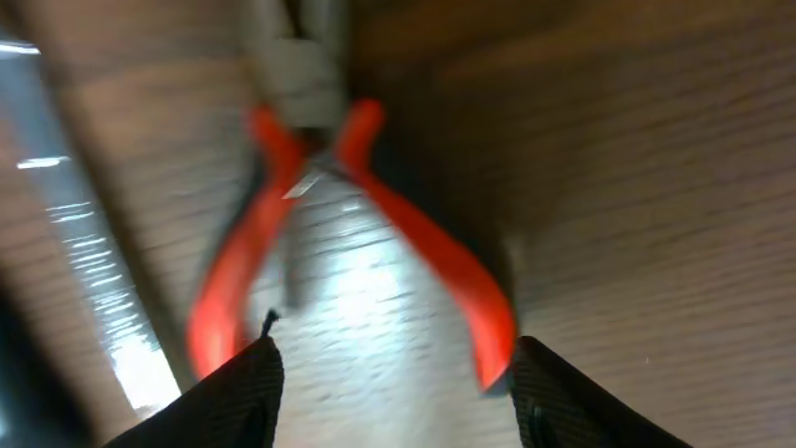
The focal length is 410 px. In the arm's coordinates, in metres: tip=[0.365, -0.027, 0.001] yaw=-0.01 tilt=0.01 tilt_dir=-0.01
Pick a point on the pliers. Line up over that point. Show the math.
Pliers: at (428, 260)
Where the gripper would land: (393, 333)
Error right in the picture ≈ 0.007 m
Error up in the picture ≈ 0.029 m
Picture right, in the arm's axes = (cos(yaw), sin(yaw)) = (cos(-0.01), sin(-0.01)) = (1.000, -0.010)
Picture up, in the arm's axes = (-sin(yaw), cos(yaw)) = (0.010, 1.000)
Move = error right · picture right + error up · picture up = 0.007 · (1.000, -0.010) + 0.029 · (0.010, 1.000) = (0.007, 0.029) m
New position = tip + move = (0.365, -0.027) + (0.007, 0.029) = (0.372, 0.002) m
Length of the move = √(0.007² + 0.029²) = 0.030 m
Lined up before the move (within 0.02 m)? 0.030 ≥ 0.02, so no
